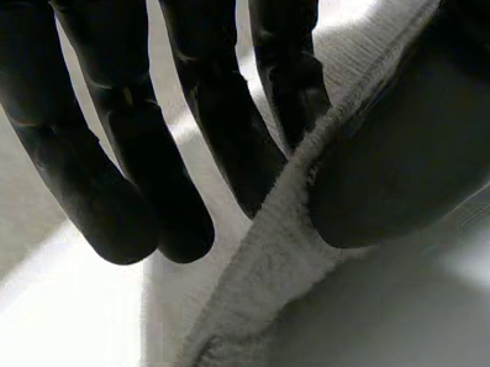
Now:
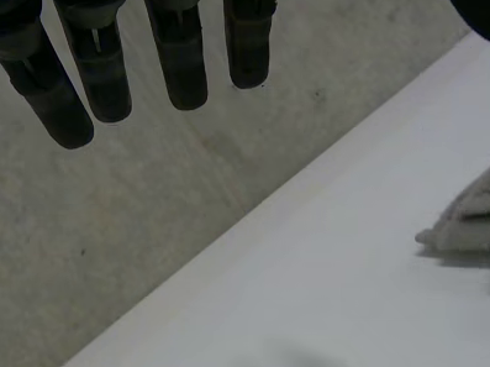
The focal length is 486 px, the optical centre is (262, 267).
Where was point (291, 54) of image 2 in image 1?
out of view
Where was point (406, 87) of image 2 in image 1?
out of view
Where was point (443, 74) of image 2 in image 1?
out of view
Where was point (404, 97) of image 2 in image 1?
out of view
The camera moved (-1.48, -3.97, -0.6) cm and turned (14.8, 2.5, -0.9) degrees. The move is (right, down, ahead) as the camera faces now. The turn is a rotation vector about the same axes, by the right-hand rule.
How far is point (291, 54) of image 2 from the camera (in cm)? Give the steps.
Match in image 1: out of view, so can't triangulate
Estimated depth ~ 72.8 cm
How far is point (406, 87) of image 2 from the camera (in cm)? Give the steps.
Match in image 1: out of view, so can't triangulate
Estimated depth ~ 80.9 cm
